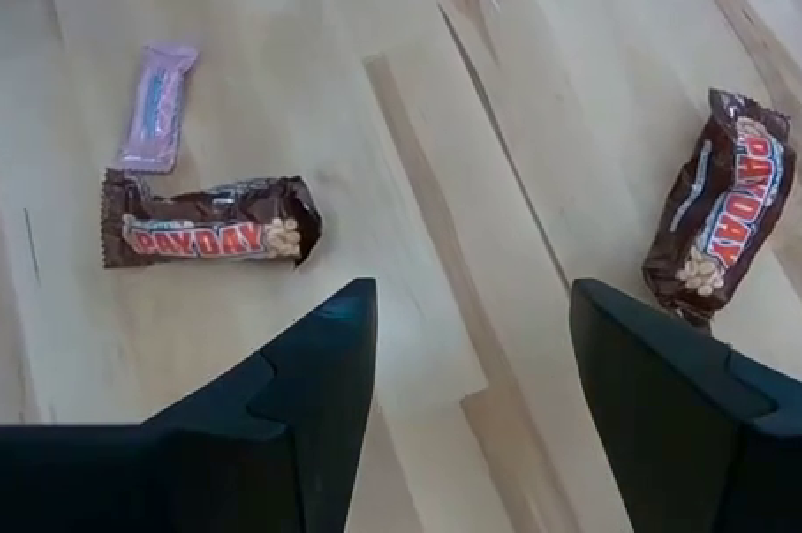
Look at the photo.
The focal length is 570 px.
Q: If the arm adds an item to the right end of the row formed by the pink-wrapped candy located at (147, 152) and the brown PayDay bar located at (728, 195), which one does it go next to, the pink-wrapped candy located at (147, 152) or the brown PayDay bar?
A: The brown PayDay bar
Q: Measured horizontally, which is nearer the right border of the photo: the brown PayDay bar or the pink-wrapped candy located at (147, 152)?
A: The brown PayDay bar
